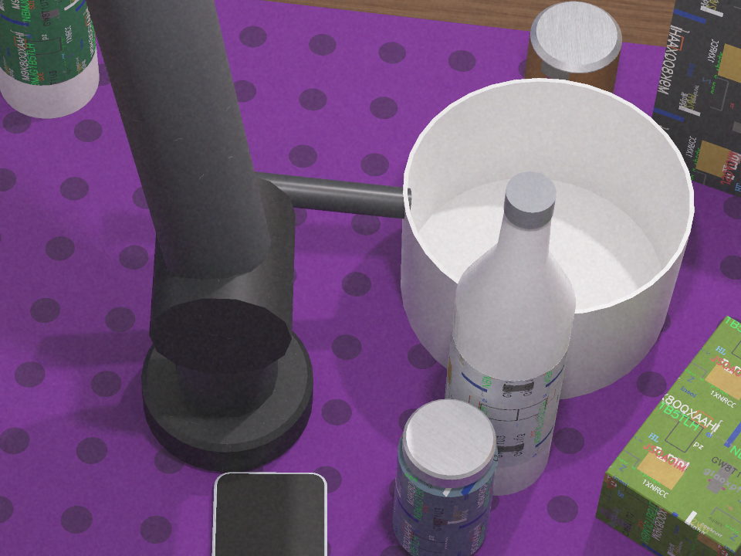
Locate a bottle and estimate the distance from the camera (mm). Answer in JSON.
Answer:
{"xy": [515, 333], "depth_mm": 1515}

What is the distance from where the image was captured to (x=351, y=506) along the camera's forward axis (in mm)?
1667

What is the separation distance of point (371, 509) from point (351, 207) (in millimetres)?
206

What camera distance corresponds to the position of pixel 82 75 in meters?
1.824

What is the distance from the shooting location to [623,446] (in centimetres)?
170.0

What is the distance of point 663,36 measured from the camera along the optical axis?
3.135 meters

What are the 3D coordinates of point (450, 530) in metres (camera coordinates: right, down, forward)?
(0.052, 0.165, 1.600)

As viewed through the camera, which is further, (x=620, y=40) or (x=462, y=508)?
(x=620, y=40)

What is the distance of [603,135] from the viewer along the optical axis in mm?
1762

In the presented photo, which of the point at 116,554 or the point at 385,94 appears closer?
the point at 116,554

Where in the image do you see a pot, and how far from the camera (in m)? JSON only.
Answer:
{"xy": [593, 222], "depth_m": 1.801}

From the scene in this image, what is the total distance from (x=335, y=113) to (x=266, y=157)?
2.62 inches

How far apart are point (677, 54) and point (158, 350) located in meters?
0.436

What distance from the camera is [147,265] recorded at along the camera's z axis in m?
1.773

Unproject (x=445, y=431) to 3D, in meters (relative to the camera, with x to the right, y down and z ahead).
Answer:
(0.048, 0.098, 1.566)

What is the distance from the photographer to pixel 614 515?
64.94 inches

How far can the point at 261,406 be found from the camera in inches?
65.70

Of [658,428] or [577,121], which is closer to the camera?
[658,428]

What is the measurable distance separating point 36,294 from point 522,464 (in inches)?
14.81
